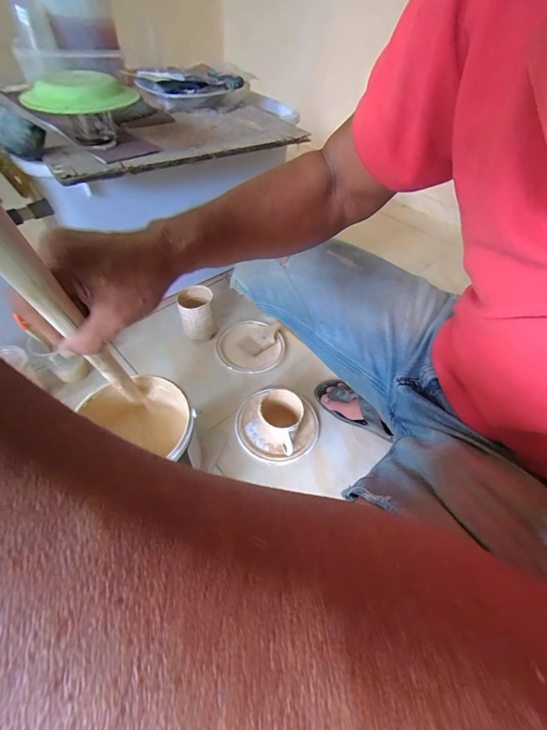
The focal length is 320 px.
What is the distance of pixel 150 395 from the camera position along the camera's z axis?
581 mm

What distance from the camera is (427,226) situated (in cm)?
114.6

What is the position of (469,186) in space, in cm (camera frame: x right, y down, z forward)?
(13.6, -12.4, 22.0)

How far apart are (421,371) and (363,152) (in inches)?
9.63

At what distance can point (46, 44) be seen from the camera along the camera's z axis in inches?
28.86

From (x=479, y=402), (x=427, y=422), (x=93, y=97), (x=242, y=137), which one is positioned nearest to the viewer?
(x=479, y=402)

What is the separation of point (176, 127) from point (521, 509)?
84.2 cm

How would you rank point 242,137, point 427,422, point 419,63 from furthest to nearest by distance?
point 242,137 → point 427,422 → point 419,63

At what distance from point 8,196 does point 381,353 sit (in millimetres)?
774

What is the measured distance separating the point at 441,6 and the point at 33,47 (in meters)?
1.013

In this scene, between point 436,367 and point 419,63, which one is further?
point 436,367

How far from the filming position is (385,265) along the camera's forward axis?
1.548ft

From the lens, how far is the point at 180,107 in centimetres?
71.7

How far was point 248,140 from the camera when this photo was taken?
621 mm

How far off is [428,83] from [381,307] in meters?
0.256

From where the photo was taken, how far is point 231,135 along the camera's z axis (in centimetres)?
63.7

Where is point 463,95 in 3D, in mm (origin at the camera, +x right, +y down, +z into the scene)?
(124, -176, 206)

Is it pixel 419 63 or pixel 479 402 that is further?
pixel 479 402

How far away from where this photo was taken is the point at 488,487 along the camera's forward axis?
0.717 ft

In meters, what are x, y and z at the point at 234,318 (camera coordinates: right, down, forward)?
(-0.110, -0.131, 0.898)

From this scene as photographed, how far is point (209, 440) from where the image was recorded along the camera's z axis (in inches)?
26.44

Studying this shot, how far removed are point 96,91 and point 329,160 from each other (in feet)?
1.349

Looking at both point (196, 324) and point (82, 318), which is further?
point (196, 324)
